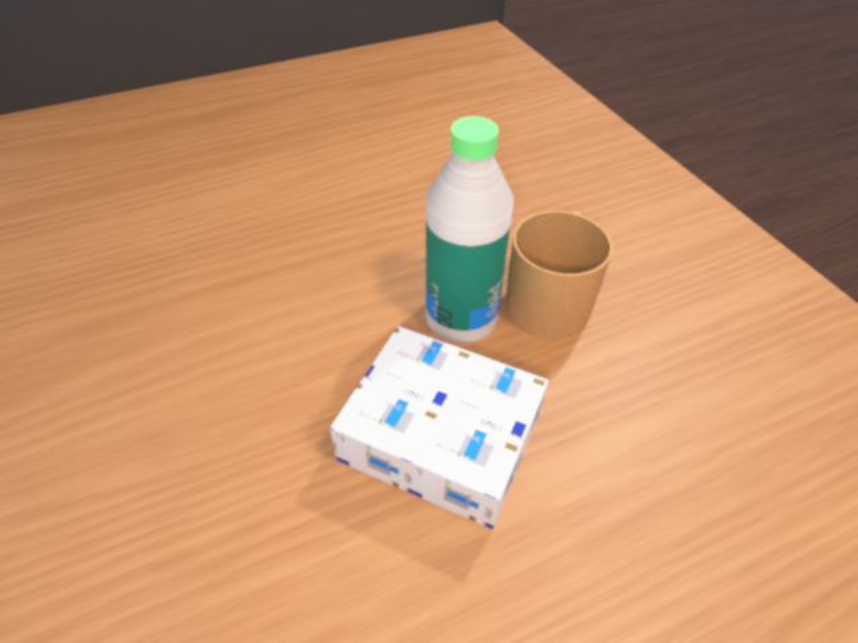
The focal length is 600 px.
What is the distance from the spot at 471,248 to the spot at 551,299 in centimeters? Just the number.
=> 8.5
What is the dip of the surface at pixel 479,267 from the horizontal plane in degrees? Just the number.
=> 90
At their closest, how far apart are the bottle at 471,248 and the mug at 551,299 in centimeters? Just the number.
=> 0.6
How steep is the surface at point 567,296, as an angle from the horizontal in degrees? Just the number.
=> 89
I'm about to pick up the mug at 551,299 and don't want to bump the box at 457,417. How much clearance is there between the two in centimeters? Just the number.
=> 7.0
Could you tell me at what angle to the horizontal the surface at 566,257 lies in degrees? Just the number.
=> 88
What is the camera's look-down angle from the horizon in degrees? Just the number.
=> 48
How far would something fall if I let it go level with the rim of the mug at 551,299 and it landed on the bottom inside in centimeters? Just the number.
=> 7.0
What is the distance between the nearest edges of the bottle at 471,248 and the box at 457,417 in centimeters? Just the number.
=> 3.7
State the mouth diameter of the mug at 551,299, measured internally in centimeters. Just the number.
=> 7.2
